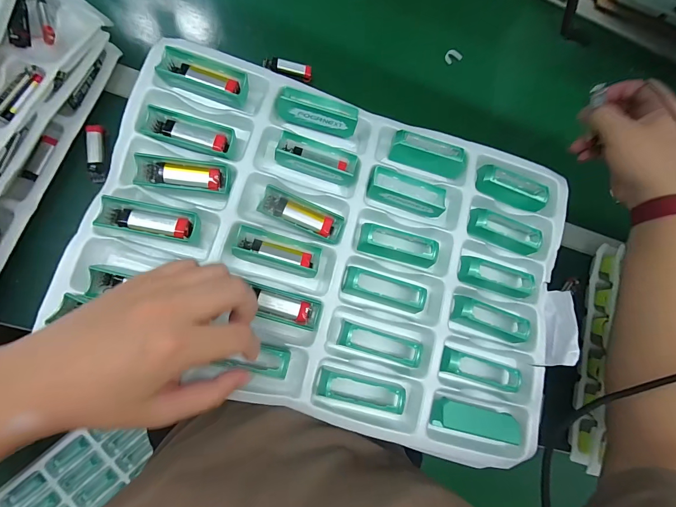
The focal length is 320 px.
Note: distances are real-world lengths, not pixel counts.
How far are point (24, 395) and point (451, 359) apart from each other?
30.8 centimetres

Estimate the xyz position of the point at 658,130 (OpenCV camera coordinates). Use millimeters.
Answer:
(315, -121, 311)

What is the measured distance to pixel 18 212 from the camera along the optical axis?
13.60 inches

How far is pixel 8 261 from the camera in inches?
13.54

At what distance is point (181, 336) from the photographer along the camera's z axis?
0.18m

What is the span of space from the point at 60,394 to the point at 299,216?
0.678 ft

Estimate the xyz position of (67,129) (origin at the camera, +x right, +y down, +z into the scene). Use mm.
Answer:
(-318, -146, 372)

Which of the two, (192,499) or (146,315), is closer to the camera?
(146,315)

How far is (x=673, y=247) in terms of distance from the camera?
0.30 meters

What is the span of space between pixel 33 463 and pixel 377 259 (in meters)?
1.02

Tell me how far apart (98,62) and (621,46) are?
33.02 inches

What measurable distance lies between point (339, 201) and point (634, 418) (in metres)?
0.35

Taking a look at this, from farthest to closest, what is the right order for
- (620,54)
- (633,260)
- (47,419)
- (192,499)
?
(620,54), (633,260), (192,499), (47,419)

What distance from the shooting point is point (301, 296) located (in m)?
0.29

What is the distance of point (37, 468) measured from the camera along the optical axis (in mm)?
752

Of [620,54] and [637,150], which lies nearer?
[637,150]

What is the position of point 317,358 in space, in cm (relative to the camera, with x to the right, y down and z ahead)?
(-1.9, 9.6, 28.8)

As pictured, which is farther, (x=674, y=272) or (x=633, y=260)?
(x=633, y=260)

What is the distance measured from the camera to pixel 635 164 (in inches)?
12.67

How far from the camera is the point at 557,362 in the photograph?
31.8cm

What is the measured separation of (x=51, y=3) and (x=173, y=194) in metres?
0.29

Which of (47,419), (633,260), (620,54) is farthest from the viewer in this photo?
(620,54)

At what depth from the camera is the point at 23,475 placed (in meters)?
0.77
